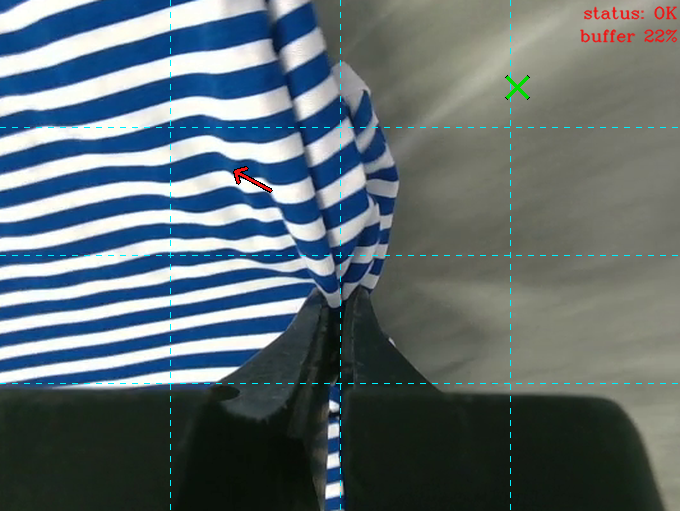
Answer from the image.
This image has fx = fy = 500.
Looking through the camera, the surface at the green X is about 13 cm away.
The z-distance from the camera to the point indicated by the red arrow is 14 cm.
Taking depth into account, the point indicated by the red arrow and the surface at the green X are 8 cm apart.
